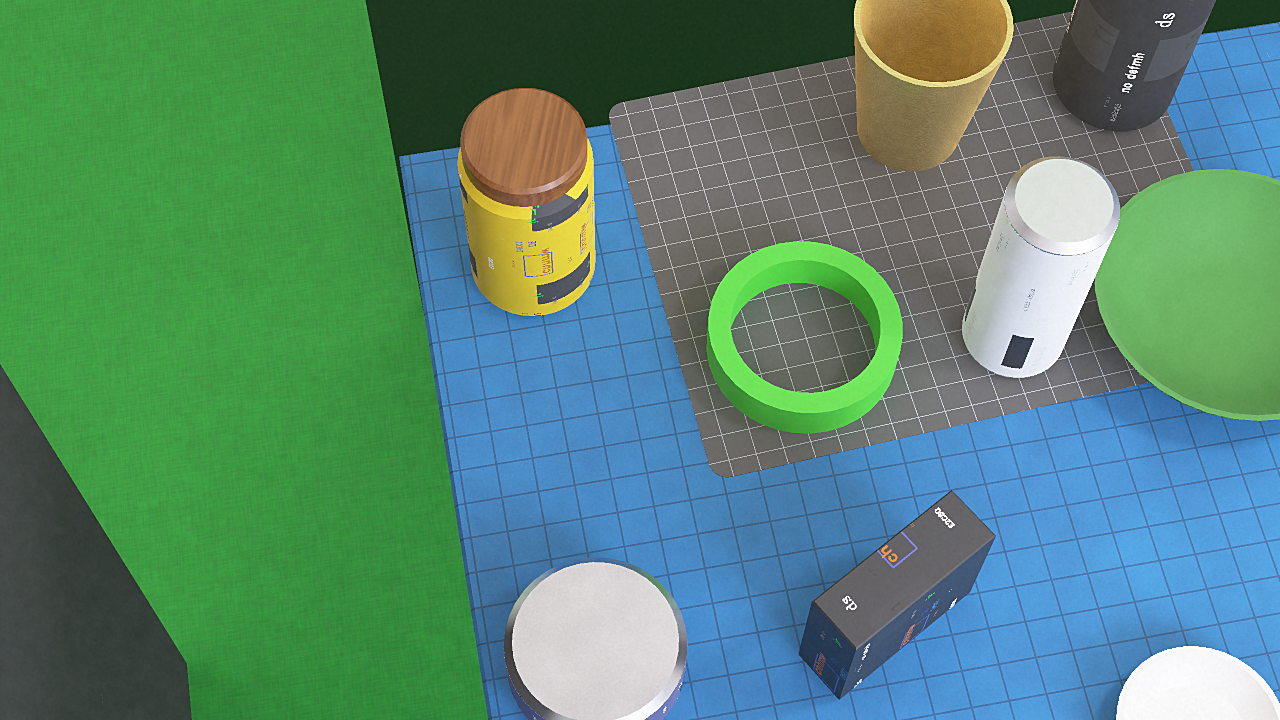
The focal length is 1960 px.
### What's the distance to the can @ (595, 644) from the camera position, in centimeters? Answer in JSON.
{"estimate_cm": 90.3}

### Is the jar @ (528, 201) less than 140 centimetres out from the lens? Answer in JSON.
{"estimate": true}

### depth from camera for the cup @ (929, 52)
[centimeters] Answer in JSON.
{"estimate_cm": 105.8}

### Need depth of the spot at pixel (747, 644) from the camera. [centimeters] Answer in JSON.
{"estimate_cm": 94.1}

### How far into the scene is the box @ (894, 594), counting from the camera, in centimeters? Answer in JSON.
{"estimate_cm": 87.3}

### i need the depth for the spot at pixel (691, 315)
[centimeters] Answer in JSON.
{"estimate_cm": 102.1}

